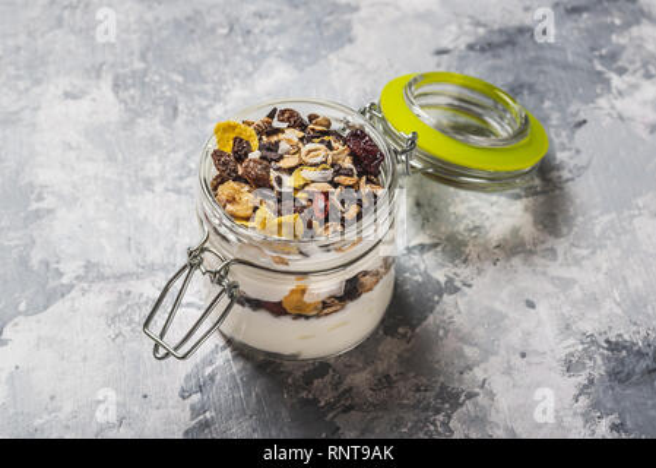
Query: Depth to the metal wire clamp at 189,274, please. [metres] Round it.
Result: 0.41 m
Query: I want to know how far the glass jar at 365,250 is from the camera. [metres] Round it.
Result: 0.41 m
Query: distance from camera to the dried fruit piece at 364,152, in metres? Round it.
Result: 0.42 m
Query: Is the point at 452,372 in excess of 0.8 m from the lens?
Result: no
